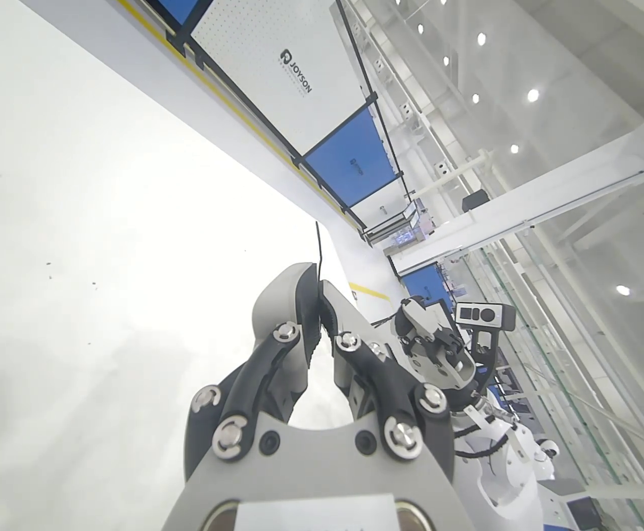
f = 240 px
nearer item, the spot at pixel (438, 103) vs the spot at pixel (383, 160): The spot at pixel (383, 160)
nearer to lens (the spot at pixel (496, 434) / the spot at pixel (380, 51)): The spot at pixel (496, 434)
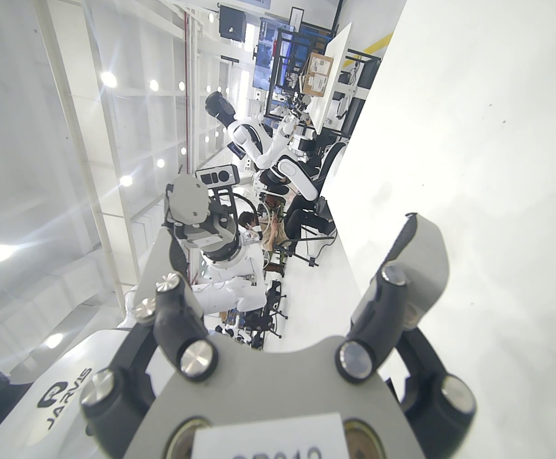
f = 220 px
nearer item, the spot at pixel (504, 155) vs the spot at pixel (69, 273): The spot at pixel (504, 155)
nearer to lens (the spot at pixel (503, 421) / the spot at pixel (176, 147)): The spot at pixel (503, 421)
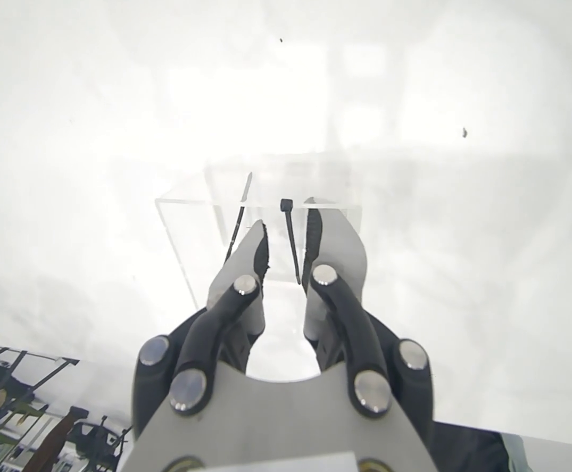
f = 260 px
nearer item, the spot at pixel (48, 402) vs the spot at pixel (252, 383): The spot at pixel (252, 383)
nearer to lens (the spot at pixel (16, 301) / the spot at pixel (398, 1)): The spot at pixel (398, 1)
